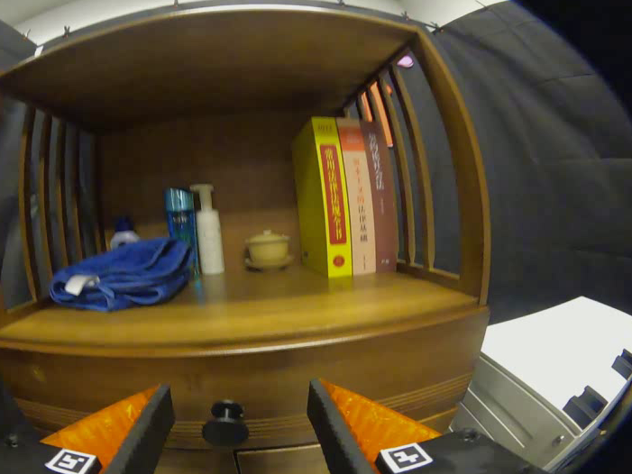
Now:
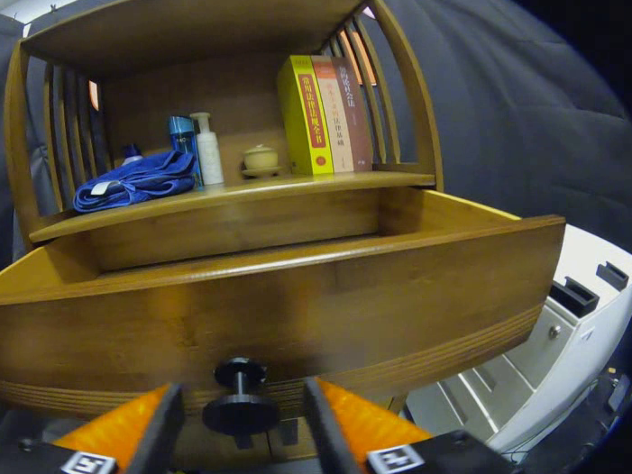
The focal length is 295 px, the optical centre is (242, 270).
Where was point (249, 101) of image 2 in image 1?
[259, 171]
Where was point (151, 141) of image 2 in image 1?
[145, 214]
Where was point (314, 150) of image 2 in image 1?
[332, 248]
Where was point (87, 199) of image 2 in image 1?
[62, 294]
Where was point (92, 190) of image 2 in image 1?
[66, 285]
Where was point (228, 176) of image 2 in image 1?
[230, 266]
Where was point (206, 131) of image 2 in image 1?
[207, 208]
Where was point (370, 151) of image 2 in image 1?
[397, 247]
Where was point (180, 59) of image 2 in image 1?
[184, 114]
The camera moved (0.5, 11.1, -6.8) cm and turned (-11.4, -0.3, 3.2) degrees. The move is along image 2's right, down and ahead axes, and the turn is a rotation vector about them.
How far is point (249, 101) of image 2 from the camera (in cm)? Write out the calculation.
Same point in image 1: (259, 171)
Lens distortion: too large to triangulate
Depth by eye ~ 59.1 cm
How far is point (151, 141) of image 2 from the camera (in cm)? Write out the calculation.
Same point in image 1: (145, 214)
Lens distortion: too large to triangulate
Depth by eye ~ 62.6 cm
